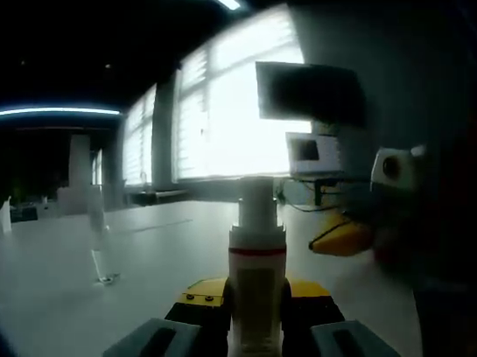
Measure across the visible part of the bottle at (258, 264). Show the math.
Real size ≈ 2.7 cm
Opposite edges: (230, 263), (285, 265)
Size in pixels = √((285 − 230)² + (265 − 263)²) = 55 px
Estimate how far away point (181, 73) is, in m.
2.120
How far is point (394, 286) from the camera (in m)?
0.133
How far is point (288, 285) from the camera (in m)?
0.092
